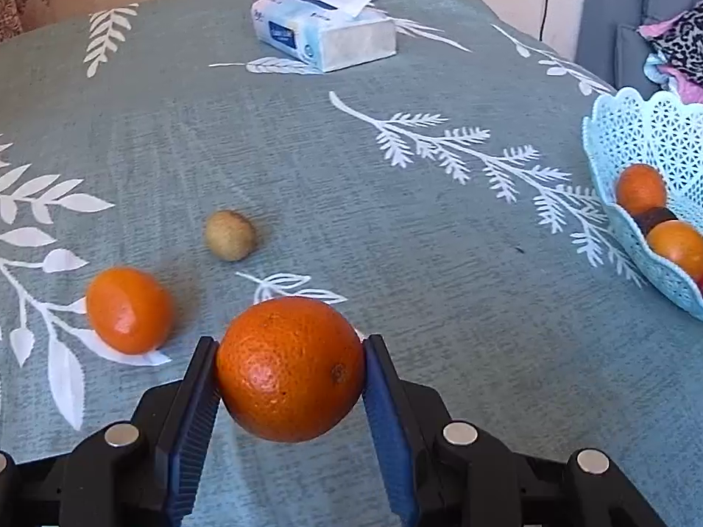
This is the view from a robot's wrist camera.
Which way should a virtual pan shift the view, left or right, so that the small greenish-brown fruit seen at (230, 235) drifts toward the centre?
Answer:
left
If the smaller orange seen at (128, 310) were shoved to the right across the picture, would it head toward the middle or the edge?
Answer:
the middle
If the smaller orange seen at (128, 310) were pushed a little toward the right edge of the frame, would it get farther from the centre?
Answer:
no
